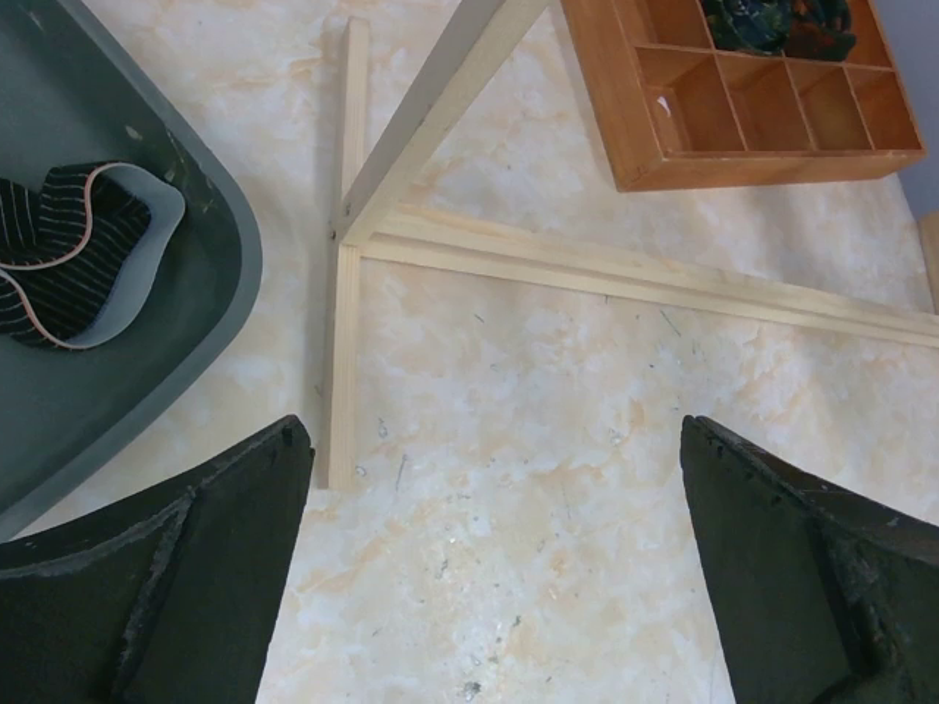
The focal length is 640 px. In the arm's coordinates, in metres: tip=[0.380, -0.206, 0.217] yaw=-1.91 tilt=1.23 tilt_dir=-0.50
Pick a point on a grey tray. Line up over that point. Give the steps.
Grey tray: at (11, 417)
Spot straight below the gripper: (331, 505)
Error right in the picture ≈ -0.140 m
Error up in the picture ≈ 0.030 m
Picture right, in the arm's axes = (cos(yaw), sin(yaw)) = (cos(-1.91), sin(-1.91)) = (-0.333, -0.943)
Picture up, in the arm's axes = (-sin(yaw), cos(yaw)) = (0.943, -0.333)
Move = error right · picture right + error up · picture up = -0.140 · (-0.333, -0.943) + 0.030 · (0.943, -0.333) = (0.075, 0.122) m
New position = tip + move = (0.380, -0.206) + (0.075, 0.122) = (0.455, -0.084) m
Distance to move = √(0.075² + 0.122²) = 0.143 m
Lined up to begin with (within 0.02 m)? 0.143 ≥ 0.02, so no
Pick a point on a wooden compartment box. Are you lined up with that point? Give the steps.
Wooden compartment box: at (715, 118)
Spot straight below the gripper: (331, 505)
Error right in the picture ≈ 0.256 m
Error up in the picture ≈ 0.293 m
Picture right, in the arm's axes = (cos(yaw), sin(yaw)) = (cos(-1.91), sin(-1.91)) = (-0.333, -0.943)
Picture up, in the arm's axes = (-sin(yaw), cos(yaw)) = (0.943, -0.333)
Move = error right · picture right + error up · picture up = 0.256 · (-0.333, -0.943) + 0.293 · (0.943, -0.333) = (0.191, -0.339) m
New position = tip + move = (0.380, -0.206) + (0.191, -0.339) = (0.571, -0.545) m
Distance to move = √(0.191² + (-0.339)²) = 0.389 m
Lined up (within 0.02 m)? 0.389 ≥ 0.02, so no
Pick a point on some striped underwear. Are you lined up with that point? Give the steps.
Striped underwear: at (2, 260)
Spot straight below the gripper: (331, 505)
Error right in the picture ≈ -0.145 m
Error up in the picture ≈ 0.083 m
Picture right, in the arm's axes = (cos(yaw), sin(yaw)) = (cos(-1.91), sin(-1.91)) = (-0.333, -0.943)
Picture up, in the arm's axes = (-sin(yaw), cos(yaw)) = (0.943, -0.333)
Move = error right · picture right + error up · picture up = -0.145 · (-0.333, -0.943) + 0.083 · (0.943, -0.333) = (0.127, 0.109) m
New position = tip + move = (0.380, -0.206) + (0.127, 0.109) = (0.507, -0.097) m
Distance to move = √(0.127² + 0.109²) = 0.167 m
Lined up (within 0.02 m)? 0.167 ≥ 0.02, so no
